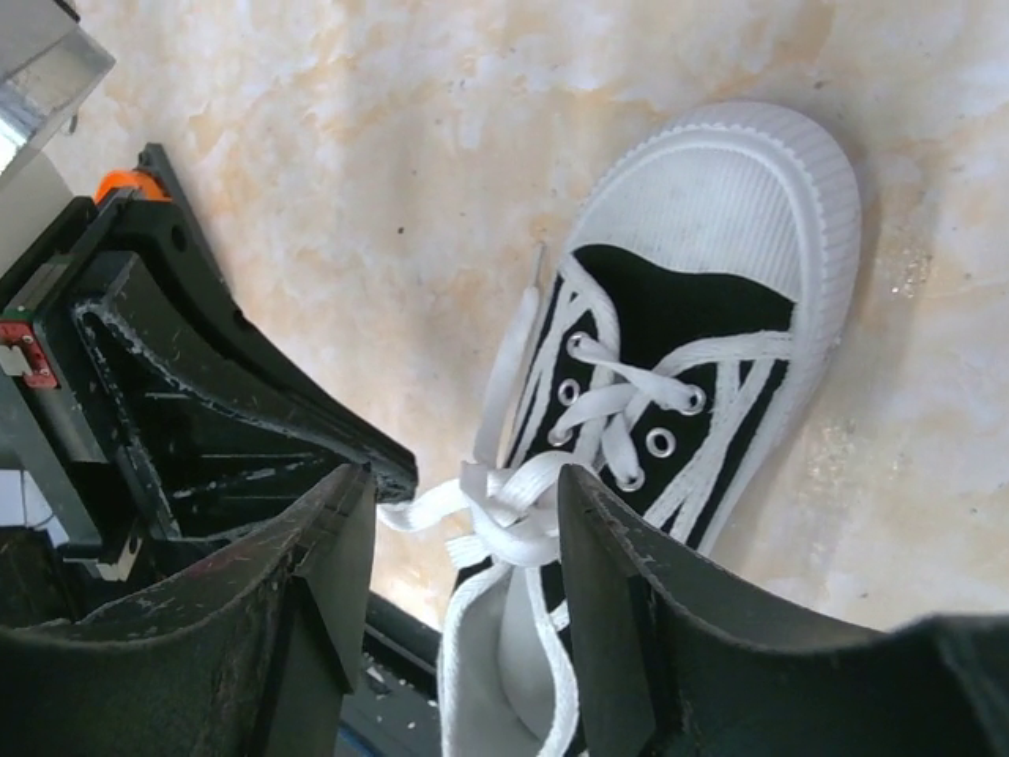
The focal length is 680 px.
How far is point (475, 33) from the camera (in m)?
0.285
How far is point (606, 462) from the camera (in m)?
0.207
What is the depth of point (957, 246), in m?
0.191
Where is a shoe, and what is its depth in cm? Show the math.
Location: (689, 319)
Edge pixels: (439, 691), (810, 121)
Size in the image = sqrt((810 - 439)^2 + (691 - 121)^2) = 680 px
True size: about 21.6 cm
Distance from the camera = focal length * true size / size in the image = 680 * 21.6 / 680 = 21.6 cm
